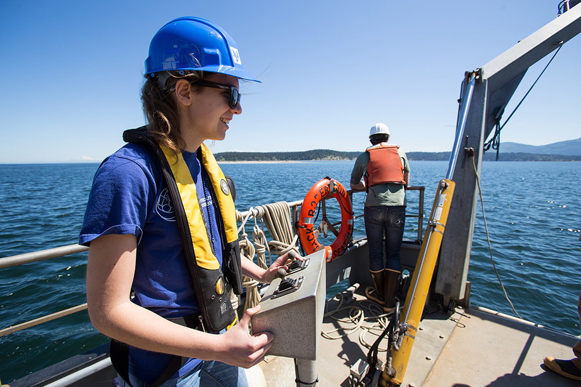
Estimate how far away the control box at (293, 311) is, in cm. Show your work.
Edge pixels: (316, 251), (303, 359)
Actual span ≈ 31.5 cm
Apparent span = √((316 - 303)² + (359 - 251)²) = 109 px
Focal length ≈ 290 px
Depth = focal length · actual span / apparent span = 290 · 31.5 / 109 = 83.8 cm
